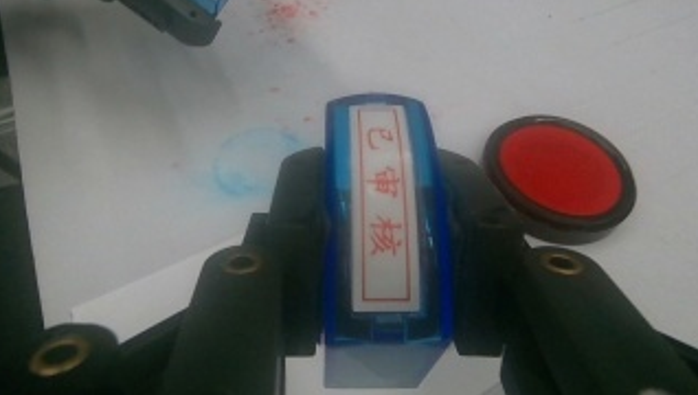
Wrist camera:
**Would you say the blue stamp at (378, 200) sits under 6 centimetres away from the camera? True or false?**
false

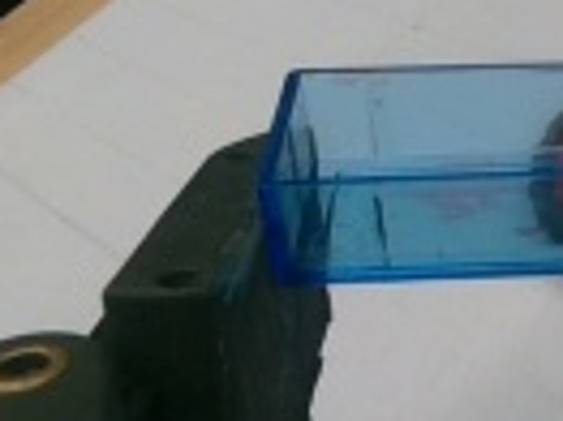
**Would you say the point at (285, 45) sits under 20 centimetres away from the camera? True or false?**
false

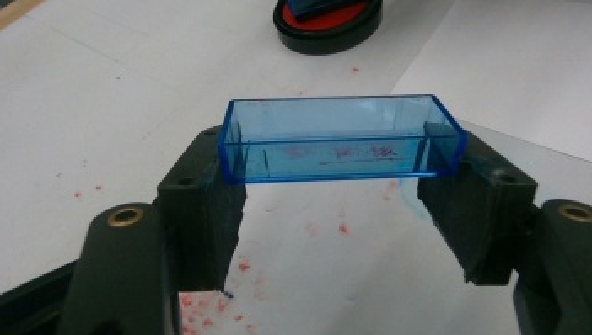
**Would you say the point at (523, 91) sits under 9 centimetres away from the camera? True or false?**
false

